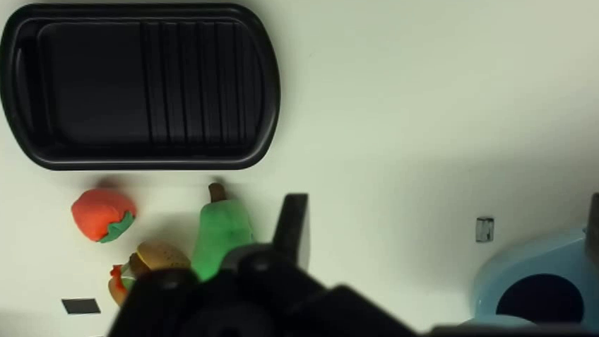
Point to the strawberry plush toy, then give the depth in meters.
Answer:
[102, 215], 0.506 meters

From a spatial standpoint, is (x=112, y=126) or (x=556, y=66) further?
(x=112, y=126)

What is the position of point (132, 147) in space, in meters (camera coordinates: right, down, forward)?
(-0.162, -0.021, 0.524)

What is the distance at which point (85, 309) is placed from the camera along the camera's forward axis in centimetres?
59.2

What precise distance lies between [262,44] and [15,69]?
8.98 inches

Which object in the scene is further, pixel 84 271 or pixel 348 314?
pixel 84 271

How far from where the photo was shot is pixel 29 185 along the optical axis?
554 mm

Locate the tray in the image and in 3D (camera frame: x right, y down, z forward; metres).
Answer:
(139, 164), at (-0.149, -0.004, 0.504)

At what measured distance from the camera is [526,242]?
52.1 centimetres

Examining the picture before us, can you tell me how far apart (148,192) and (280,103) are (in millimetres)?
170

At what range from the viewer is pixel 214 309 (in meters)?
0.114

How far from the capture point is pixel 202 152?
503 millimetres

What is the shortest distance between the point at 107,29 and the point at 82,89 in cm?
6.5

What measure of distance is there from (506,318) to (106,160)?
0.414 m

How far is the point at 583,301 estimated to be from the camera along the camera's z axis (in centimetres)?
51.1

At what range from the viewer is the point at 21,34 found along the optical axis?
1.599 feet

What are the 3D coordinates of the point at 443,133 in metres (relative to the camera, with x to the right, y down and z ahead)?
(0.142, -0.035, 0.500)

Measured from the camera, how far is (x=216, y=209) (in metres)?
0.503

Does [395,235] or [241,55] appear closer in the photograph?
[241,55]
